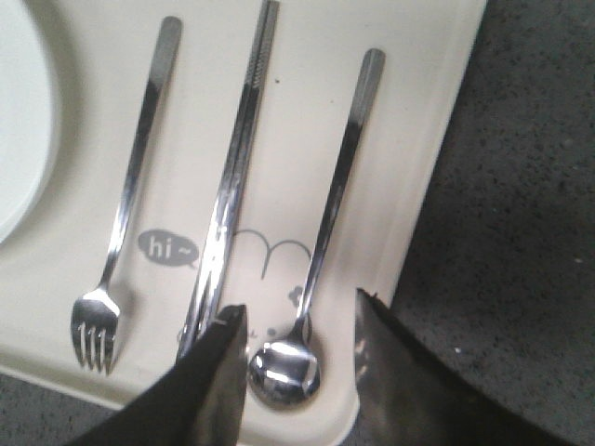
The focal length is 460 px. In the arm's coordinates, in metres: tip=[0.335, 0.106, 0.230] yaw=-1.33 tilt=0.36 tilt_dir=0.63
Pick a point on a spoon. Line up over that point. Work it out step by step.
Spoon: pixel (284, 369)
Where the gripper would land: (336, 271)
Error right in the image ~ -0.028 m
Error up in the image ~ -0.050 m
Image right, in the arm's axes = (cos(yaw), sin(yaw)) = (cos(-1.33), sin(-1.33)) = (0.238, -0.971)
Image up, in the arm's axes = (-sin(yaw), cos(yaw)) = (0.971, 0.238)
Move = error right * image right + error up * image up = -0.028 * (0.238, -0.971) + (-0.050) * (0.971, 0.238) = (-0.055, 0.015) m
Goal = tip + move = (0.335, 0.106) + (-0.055, 0.015) = (0.280, 0.121) m
Distance to move = sqrt((-0.055)**2 + 0.015**2) = 0.057 m
Lined up before moving (within 0.02 m)? 0.057 >= 0.02, so no
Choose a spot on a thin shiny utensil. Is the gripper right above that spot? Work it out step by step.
Thin shiny utensil: pixel (226, 211)
Where the gripper would land: (336, 271)
Error right in the image ~ -0.054 m
Error up in the image ~ 0.030 m
Image right, in the arm's axes = (cos(yaw), sin(yaw)) = (cos(-1.33), sin(-1.33)) = (0.238, -0.971)
Image up, in the arm's axes = (-sin(yaw), cos(yaw)) = (0.971, 0.238)
Move = error right * image right + error up * image up = -0.054 * (0.238, -0.971) + 0.030 * (0.971, 0.238) = (0.016, 0.060) m
Goal = tip + move = (0.335, 0.106) + (0.016, 0.060) = (0.351, 0.166) m
Distance to move = sqrt(0.016**2 + 0.060**2) = 0.062 m
Lined up (within 0.02 m)? 0.062 >= 0.02, so no
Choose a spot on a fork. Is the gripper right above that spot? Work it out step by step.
Fork: pixel (96, 313)
Where the gripper would land: (336, 271)
Error right in the image ~ -0.117 m
Error up in the image ~ -0.019 m
Image right, in the arm's axes = (cos(yaw), sin(yaw)) = (cos(-1.33), sin(-1.33)) = (0.238, -0.971)
Image up, in the arm's axes = (-sin(yaw), cos(yaw)) = (0.971, 0.238)
Move = error right * image right + error up * image up = -0.117 * (0.238, -0.971) + (-0.019) * (0.971, 0.238) = (-0.046, 0.109) m
Goal = tip + move = (0.335, 0.106) + (-0.046, 0.109) = (0.289, 0.215) m
Distance to move = sqrt((-0.046)**2 + 0.109**2) = 0.118 m
Lined up (within 0.02 m)? 0.118 >= 0.02, so no
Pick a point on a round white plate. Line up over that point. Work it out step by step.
Round white plate: pixel (28, 101)
Where the gripper would land: (336, 271)
Error right in the image ~ -0.149 m
Error up in the image ~ 0.086 m
Image right, in the arm's axes = (cos(yaw), sin(yaw)) = (cos(-1.33), sin(-1.33)) = (0.238, -0.971)
Image up, in the arm's axes = (-sin(yaw), cos(yaw)) = (0.971, 0.238)
Move = error right * image right + error up * image up = -0.149 * (0.238, -0.971) + 0.086 * (0.971, 0.238) = (0.048, 0.165) m
Goal = tip + move = (0.335, 0.106) + (0.048, 0.165) = (0.383, 0.271) m
Distance to move = sqrt(0.048**2 + 0.165**2) = 0.172 m
Lined up before moving (within 0.02 m)? 0.172 >= 0.02, so no
